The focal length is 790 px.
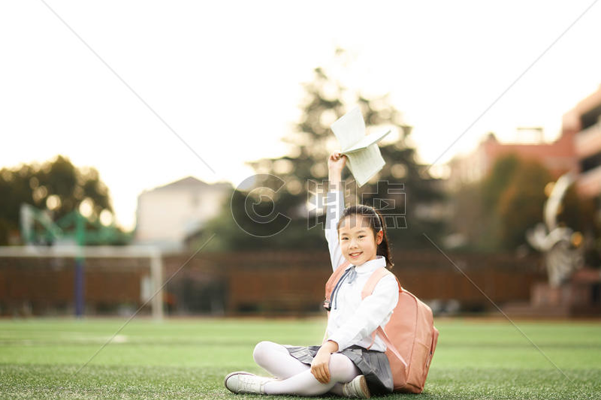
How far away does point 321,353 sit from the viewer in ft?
12.3

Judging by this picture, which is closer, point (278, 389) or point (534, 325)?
point (278, 389)

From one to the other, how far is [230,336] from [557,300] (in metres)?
16.9

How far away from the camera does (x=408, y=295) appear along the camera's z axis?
4.40m

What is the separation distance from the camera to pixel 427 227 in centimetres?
3190

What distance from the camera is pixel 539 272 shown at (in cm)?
2964

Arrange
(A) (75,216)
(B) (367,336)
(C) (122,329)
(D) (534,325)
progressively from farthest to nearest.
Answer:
(A) (75,216), (D) (534,325), (C) (122,329), (B) (367,336)

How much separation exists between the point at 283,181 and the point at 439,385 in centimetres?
2613

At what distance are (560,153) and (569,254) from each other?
74.2ft

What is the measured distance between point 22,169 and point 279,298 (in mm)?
21104

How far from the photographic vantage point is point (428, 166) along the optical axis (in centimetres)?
3258

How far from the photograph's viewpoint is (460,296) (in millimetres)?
28919

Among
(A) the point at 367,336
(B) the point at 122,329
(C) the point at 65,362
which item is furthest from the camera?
(B) the point at 122,329

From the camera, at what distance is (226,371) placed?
19.4ft

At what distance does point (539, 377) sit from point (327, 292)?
235 centimetres

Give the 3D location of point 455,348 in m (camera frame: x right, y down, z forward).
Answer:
(1.94, 1.86, 9.86)

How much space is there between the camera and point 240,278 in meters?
29.0

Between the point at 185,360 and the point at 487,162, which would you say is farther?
the point at 487,162

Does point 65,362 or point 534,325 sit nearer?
point 65,362

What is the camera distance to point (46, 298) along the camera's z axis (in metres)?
28.4

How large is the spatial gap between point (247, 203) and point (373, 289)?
28.9m

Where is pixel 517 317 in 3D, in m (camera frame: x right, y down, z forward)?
(7.02, 3.82, 25.53)

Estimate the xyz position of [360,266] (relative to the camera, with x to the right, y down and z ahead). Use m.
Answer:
(0.32, 0.34, 4.12)
